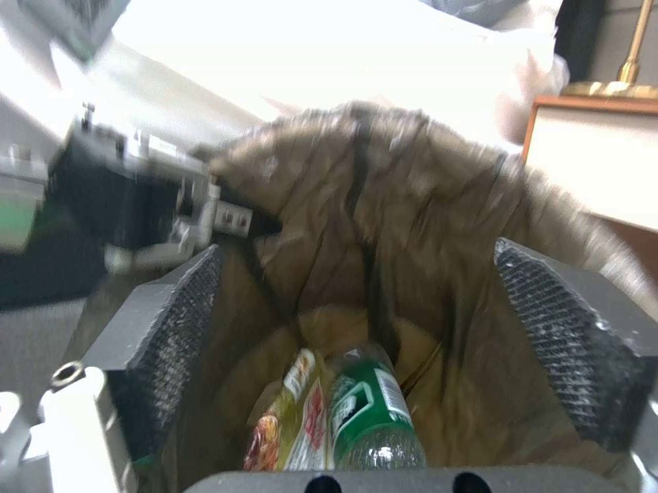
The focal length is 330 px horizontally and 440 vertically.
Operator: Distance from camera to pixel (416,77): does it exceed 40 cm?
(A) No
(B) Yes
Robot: B
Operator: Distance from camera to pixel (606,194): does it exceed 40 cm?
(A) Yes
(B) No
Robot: A
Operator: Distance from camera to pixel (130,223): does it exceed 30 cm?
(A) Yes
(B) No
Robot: B
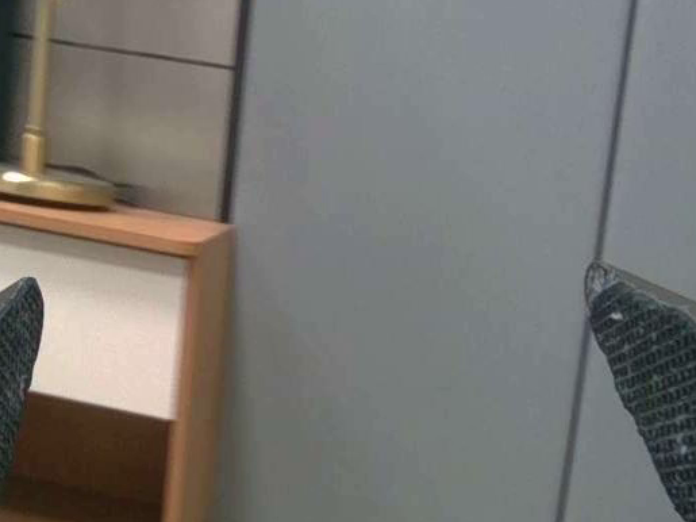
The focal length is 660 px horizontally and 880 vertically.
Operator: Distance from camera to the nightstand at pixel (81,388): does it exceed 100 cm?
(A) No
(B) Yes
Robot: A
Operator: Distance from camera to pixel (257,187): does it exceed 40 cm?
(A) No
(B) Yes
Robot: B
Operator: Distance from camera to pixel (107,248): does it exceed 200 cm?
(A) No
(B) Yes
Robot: A
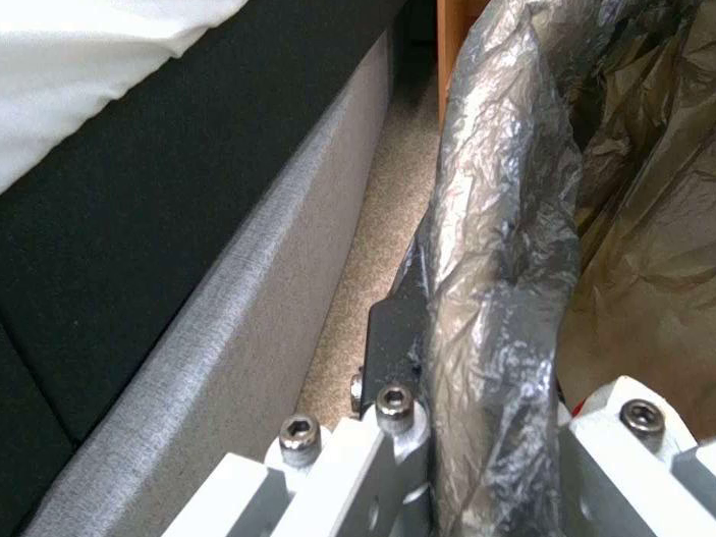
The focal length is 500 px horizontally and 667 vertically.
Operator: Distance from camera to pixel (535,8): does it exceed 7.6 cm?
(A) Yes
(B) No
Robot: A
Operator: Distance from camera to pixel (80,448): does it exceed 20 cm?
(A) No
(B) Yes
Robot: B
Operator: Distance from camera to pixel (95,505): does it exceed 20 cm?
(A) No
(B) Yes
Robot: B
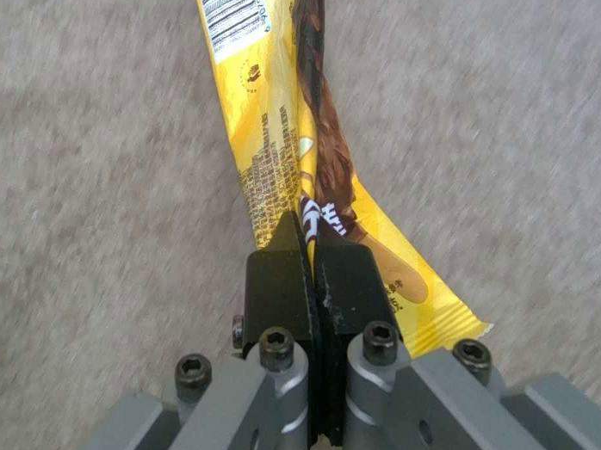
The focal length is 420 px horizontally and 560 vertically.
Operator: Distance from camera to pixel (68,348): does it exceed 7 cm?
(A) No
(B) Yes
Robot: B
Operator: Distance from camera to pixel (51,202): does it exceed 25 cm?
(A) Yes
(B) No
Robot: B
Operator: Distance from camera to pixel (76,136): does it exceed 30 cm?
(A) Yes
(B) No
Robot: B
